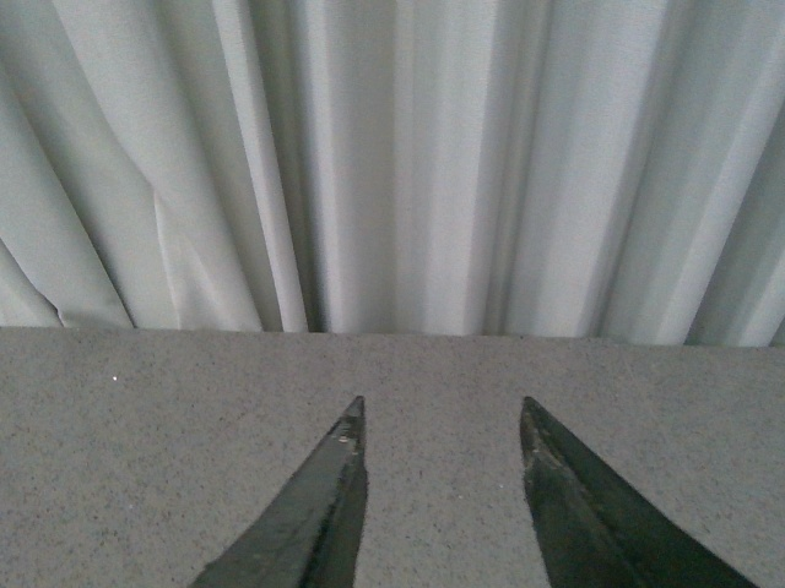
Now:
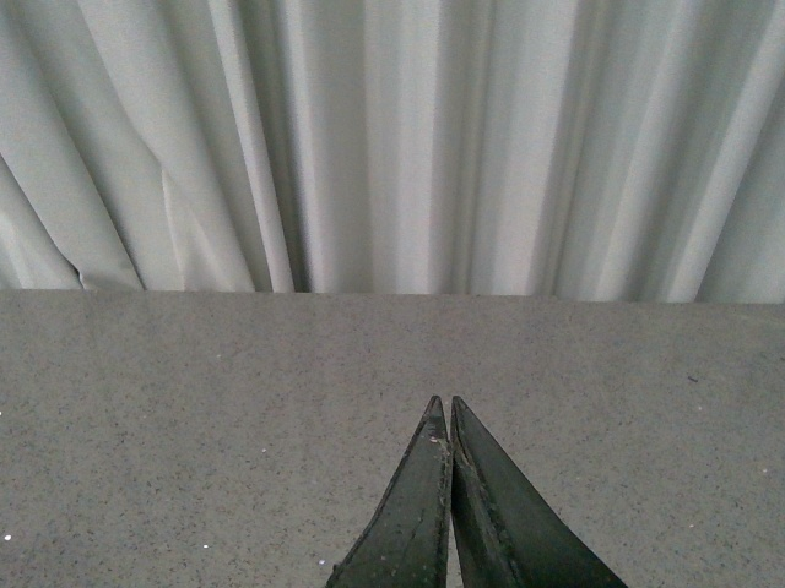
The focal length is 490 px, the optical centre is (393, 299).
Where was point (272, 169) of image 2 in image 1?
[284, 191]
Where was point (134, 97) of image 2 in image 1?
[119, 107]
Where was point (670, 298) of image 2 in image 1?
[741, 345]
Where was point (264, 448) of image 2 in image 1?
hidden
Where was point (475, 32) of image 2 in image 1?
[531, 32]
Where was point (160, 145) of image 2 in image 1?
[151, 164]
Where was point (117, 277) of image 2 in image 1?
[102, 314]
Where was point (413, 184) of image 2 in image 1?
[451, 210]
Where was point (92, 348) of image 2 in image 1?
[68, 406]
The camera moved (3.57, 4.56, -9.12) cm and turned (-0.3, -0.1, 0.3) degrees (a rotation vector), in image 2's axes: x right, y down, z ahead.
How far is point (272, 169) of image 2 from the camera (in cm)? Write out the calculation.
In image 1: (284, 191)
Lens distortion: small
With the camera's turn undone = (284, 191) rotated by (0.3, 0.1, -0.3) degrees = (284, 189)
Shift in y = 189 − 169 = 20 px
Pixels from centre = 189 − 299 = -110 px
Depth = (focal length × move down − pixels from centre × move ahead) ÷ shift = (490 × 4.56 − (-110) × (-9.12)) ÷ 20 = (2234.4 − 1003.2) ÷ 20 = 1231.2 ÷ 20 = 61.6 cm
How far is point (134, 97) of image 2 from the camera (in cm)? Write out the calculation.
In image 1: (119, 107)
Lens distortion: small
With the camera's turn undone = (119, 107) rotated by (0.3, 0.1, -0.3) degrees = (119, 106)
Shift in x = 119 − 134 = -15 px
Pixels from centre = 119 − 393 = -274 px
Depth = (focal length × move right − pixels from centre × move ahead) ÷ shift = (490 × 3.57 − (-274) × (-9.12)) ÷ (-15) = (1749.3 − 2498.88) ÷ (-15) = -749.58 ÷ (-15) = 50.0 cm
